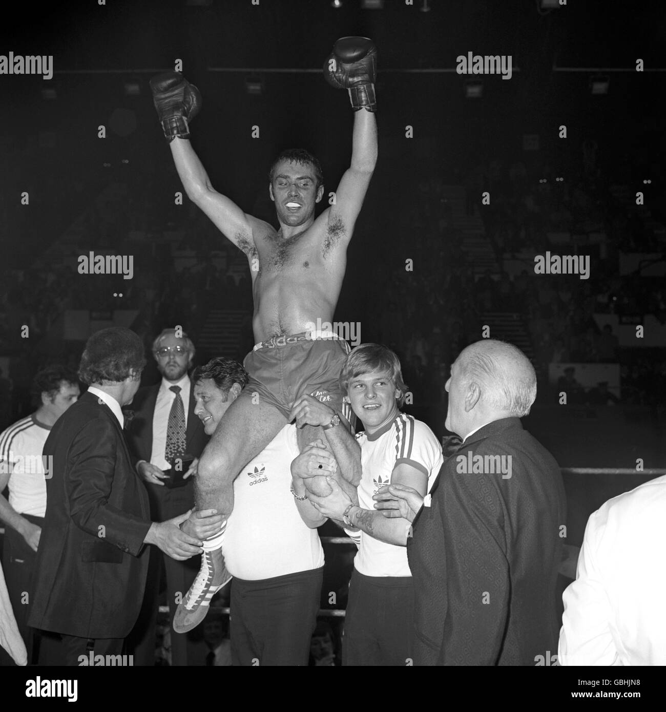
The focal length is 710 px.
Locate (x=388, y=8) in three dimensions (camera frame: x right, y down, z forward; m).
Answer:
(0.56, -3.52, 7.24)

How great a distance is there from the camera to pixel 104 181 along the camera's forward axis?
11.7m

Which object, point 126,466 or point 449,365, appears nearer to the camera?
point 126,466

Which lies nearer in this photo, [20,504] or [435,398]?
[20,504]

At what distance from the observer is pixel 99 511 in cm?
226

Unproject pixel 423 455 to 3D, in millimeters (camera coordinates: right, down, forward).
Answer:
(272, 300, 2148)

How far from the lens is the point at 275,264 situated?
9.06 feet

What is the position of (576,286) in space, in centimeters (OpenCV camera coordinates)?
(303, -86, 889)

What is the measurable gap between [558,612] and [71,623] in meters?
2.23

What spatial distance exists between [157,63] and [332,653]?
595 cm

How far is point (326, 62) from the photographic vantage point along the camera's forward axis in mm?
2730

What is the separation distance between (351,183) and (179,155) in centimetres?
71

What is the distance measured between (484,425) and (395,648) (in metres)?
0.80

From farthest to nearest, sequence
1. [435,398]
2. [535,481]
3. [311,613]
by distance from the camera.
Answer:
[435,398]
[311,613]
[535,481]

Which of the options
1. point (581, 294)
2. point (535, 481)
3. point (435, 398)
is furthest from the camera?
point (581, 294)

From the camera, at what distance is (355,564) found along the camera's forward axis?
2277 millimetres

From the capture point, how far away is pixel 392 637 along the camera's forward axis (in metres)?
2.13

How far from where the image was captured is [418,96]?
10.2 meters

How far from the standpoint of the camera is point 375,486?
2.25m

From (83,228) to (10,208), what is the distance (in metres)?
1.38

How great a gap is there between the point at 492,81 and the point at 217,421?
8178 millimetres

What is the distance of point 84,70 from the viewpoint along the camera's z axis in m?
7.23

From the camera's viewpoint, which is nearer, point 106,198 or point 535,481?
point 535,481
